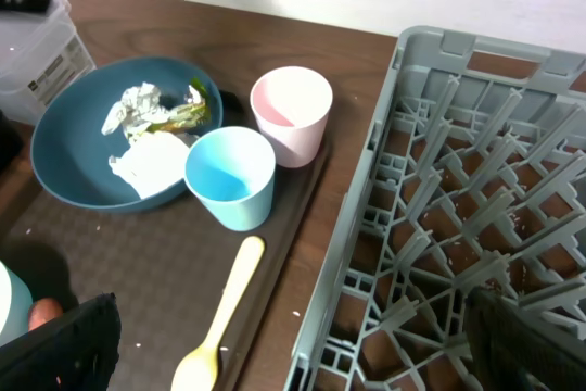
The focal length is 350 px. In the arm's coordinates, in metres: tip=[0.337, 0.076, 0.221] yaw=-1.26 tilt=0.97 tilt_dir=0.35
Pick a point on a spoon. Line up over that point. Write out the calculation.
Spoon: at (195, 375)
Spot straight below the gripper: (299, 366)
Offset right in the picture: about -0.087 m
Offset up in the picture: about 0.001 m
Picture right, in the arm's axes = (cos(yaw), sin(yaw)) = (cos(-1.26), sin(-1.26)) = (0.306, -0.952)
Picture up, in the arm's axes = (-sin(yaw), cos(yaw)) = (0.952, 0.306)
Move = offset right * picture right + offset up * picture up = -0.087 * (0.306, -0.952) + 0.001 * (0.952, 0.306) = (-0.026, 0.083) m
Goal = tip + move = (0.337, 0.076) + (-0.026, 0.083) = (0.311, 0.159) m
Length of the move = sqrt((-0.026)^2 + 0.083^2) = 0.087 m
Already lined up (within 0.02 m)? 0.087 >= 0.02, so no
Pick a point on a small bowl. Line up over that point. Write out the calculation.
Small bowl: at (73, 150)
Spot straight below the gripper: (299, 366)
Offset right in the picture: about -0.254 m
Offset up in the picture: about 0.223 m
Picture right, in the arm's axes = (cos(yaw), sin(yaw)) = (cos(-1.26), sin(-1.26)) = (0.306, -0.952)
Picture up, in the arm's axes = (-sin(yaw), cos(yaw)) = (0.952, 0.306)
Move = offset right * picture right + offset up * picture up = -0.254 * (0.306, -0.952) + 0.223 * (0.952, 0.306) = (0.135, 0.310) m
Goal = tip + move = (0.337, 0.076) + (0.135, 0.310) = (0.472, 0.386) m
Length of the move = sqrt(0.135^2 + 0.310^2) = 0.338 m
Already lined up (within 0.02 m)? 0.338 >= 0.02, so no
